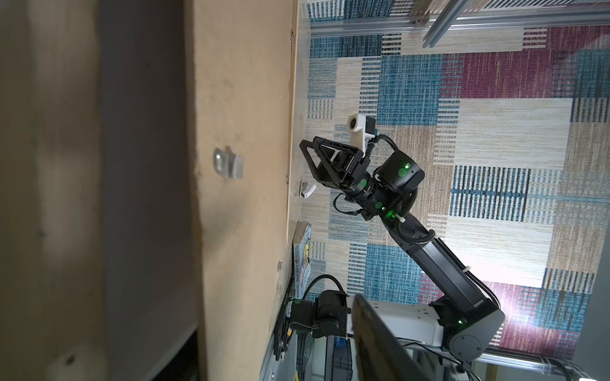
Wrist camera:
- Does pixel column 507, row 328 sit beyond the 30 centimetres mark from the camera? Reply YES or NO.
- YES
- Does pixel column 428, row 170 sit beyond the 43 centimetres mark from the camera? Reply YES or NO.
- YES
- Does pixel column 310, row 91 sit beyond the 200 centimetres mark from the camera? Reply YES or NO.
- NO
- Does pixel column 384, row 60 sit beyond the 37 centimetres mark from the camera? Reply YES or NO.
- YES
